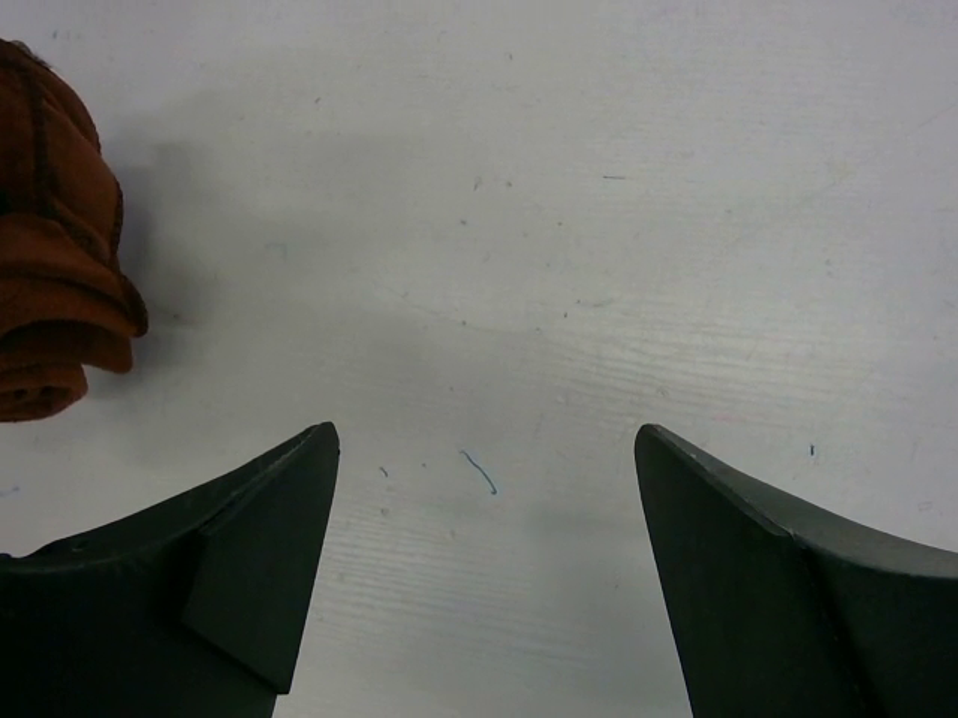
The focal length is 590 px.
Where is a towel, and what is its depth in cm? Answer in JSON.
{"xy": [71, 310], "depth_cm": 22.9}
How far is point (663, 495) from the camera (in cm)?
12.7
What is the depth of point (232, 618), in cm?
8.9
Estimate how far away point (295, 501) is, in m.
0.117
